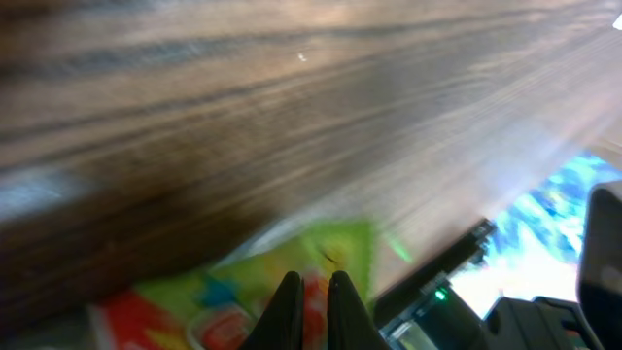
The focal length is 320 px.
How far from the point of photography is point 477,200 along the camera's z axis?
1.025 feet

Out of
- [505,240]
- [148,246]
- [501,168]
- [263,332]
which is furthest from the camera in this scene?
[505,240]

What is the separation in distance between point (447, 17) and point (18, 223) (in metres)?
0.115

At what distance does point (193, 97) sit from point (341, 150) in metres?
0.057

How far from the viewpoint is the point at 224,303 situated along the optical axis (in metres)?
0.091

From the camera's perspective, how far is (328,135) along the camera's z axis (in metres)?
0.097

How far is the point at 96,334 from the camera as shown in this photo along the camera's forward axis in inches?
3.02

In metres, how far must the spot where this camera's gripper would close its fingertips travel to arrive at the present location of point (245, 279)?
0.021

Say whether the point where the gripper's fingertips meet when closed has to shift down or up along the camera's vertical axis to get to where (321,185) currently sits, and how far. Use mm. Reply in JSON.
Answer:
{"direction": "up", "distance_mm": 30}

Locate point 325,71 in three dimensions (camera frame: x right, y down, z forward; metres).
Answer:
(0.003, -0.026, 0.079)

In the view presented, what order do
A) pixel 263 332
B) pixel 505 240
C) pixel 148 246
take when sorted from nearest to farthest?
pixel 263 332 → pixel 148 246 → pixel 505 240

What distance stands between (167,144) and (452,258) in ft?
1.382

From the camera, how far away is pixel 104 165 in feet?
0.201

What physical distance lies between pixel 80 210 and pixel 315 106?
5.9 cm

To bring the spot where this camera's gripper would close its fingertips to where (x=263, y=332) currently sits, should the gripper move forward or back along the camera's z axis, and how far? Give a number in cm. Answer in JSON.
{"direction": "back", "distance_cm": 3.4}

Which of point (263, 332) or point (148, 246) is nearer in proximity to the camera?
point (263, 332)

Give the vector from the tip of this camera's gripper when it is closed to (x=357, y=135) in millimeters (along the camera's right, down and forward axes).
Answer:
(16, -47, 12)

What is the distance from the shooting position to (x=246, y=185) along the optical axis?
0.296 feet

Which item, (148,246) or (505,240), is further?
(505,240)

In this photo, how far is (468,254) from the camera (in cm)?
42.3

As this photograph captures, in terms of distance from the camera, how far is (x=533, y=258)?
2.711 ft

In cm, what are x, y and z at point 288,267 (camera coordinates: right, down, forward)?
(-0.8, 3.1, 10.7)

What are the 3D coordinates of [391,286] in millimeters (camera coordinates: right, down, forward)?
(88, 123, 351)

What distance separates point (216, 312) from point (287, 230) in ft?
0.133

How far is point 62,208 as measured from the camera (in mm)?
62

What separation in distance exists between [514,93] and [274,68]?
0.520 ft
